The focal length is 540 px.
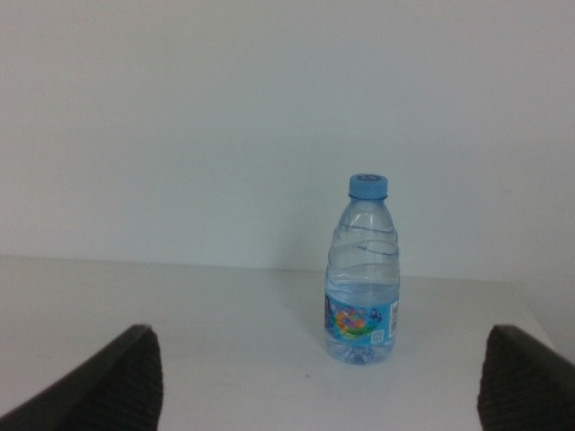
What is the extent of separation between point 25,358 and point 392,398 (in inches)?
12.63

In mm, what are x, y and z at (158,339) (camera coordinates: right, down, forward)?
(-123, 118, 522)

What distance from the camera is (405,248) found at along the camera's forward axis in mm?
657

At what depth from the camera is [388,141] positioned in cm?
61.7

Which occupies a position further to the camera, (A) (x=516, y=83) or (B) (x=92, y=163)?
(B) (x=92, y=163)

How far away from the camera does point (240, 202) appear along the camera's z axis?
2.168ft

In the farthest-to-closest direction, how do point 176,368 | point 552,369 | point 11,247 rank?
point 11,247, point 176,368, point 552,369

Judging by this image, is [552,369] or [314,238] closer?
[552,369]

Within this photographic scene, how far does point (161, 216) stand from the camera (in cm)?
67.7

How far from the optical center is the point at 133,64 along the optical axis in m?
0.619

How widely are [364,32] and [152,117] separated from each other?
0.852 ft

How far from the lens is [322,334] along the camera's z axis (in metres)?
0.534

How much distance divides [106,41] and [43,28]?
0.072m

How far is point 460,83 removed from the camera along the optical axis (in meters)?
0.587

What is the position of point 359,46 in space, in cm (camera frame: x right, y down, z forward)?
(7.8, -18.3, 58.5)

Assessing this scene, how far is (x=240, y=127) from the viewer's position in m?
0.630

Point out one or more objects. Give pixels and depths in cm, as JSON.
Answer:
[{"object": "blue cap", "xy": [367, 186], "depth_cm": 43.7}, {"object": "coloured label", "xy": [361, 322], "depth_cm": 46.3}]

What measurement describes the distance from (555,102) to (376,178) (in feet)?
0.894
